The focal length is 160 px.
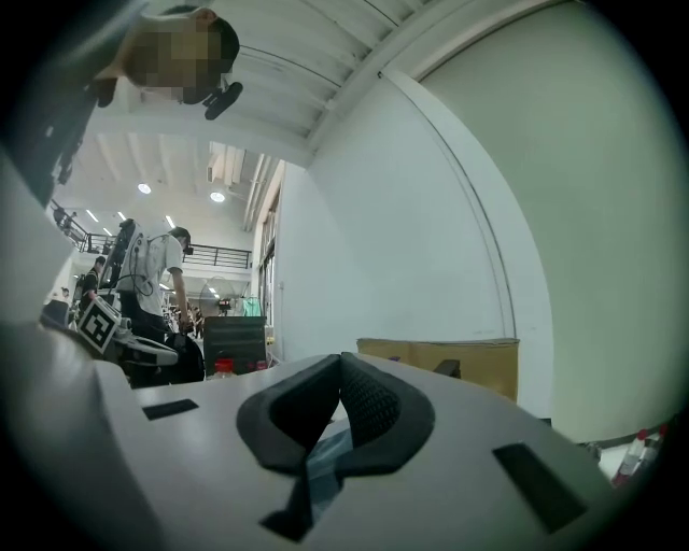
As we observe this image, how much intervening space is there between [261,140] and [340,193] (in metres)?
1.049

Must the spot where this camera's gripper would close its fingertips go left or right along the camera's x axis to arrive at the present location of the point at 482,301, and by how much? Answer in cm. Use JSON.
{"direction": "right", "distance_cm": 39.3}

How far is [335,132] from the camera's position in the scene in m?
1.208

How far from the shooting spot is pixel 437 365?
1.364ft

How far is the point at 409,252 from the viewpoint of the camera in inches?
23.06

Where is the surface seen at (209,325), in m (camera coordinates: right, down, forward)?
(-0.994, 0.409, 0.982)

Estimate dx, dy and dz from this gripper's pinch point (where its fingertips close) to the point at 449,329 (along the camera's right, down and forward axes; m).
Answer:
(0.331, 0.128, 0.326)

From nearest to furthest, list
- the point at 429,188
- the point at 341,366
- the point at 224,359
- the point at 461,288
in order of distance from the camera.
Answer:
the point at 341,366 < the point at 461,288 < the point at 429,188 < the point at 224,359

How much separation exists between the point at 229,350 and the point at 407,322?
4.071 feet

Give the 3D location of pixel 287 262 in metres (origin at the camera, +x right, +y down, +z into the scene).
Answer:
(-0.627, -0.097, 1.799)

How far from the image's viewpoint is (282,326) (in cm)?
178.5

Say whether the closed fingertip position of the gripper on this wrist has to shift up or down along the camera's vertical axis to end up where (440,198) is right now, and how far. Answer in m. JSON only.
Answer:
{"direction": "up", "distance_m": 0.304}

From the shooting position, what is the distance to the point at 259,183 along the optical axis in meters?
4.254

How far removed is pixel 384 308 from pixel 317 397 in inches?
23.99

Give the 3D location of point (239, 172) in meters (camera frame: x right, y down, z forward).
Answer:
(-3.166, -2.993, 4.066)

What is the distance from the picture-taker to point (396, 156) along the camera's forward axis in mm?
660

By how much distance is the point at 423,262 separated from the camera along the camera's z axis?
536 millimetres

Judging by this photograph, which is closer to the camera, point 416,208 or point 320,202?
point 416,208

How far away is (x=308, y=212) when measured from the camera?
145.2 centimetres

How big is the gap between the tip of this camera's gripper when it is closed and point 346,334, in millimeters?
786

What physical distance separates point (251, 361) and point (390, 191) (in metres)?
1.450

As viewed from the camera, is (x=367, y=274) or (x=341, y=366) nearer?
(x=341, y=366)

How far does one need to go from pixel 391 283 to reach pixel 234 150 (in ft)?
17.213

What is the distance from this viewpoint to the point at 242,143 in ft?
3.827

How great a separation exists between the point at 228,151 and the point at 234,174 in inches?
35.18

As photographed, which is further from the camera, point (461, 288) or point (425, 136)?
point (425, 136)

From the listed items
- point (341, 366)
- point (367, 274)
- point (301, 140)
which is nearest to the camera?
point (341, 366)
